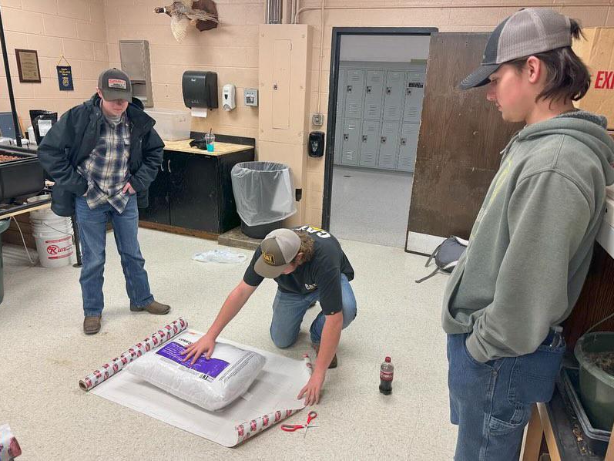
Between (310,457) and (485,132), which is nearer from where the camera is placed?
(310,457)

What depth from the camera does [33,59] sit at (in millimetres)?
4110

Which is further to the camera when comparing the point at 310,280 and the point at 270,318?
the point at 270,318

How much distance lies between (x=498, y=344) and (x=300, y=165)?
11.5 ft

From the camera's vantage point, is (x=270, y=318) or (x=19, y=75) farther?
(x=19, y=75)

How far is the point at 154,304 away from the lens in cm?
288

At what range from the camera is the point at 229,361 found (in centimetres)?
206

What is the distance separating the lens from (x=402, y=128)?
7458mm

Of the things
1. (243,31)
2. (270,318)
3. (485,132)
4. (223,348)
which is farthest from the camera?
(243,31)

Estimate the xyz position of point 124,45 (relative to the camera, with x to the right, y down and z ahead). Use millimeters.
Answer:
(-1974, -1994, 4742)

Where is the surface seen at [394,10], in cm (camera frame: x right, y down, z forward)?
(75, -190, 378)

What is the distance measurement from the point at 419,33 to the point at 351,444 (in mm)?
3312

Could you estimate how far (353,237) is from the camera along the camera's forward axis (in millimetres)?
4573

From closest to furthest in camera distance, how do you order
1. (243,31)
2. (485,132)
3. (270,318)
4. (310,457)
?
(310,457), (270,318), (485,132), (243,31)

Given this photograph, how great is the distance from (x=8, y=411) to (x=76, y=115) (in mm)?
1477

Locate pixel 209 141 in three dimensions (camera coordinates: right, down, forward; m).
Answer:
(-0.96, -0.88, 4.35)

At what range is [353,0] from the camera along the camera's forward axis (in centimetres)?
388

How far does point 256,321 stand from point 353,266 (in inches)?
49.5

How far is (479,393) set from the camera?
1115 millimetres

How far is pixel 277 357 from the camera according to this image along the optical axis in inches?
95.1

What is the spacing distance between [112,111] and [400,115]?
5812 mm

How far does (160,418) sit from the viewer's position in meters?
1.97

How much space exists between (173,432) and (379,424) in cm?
91
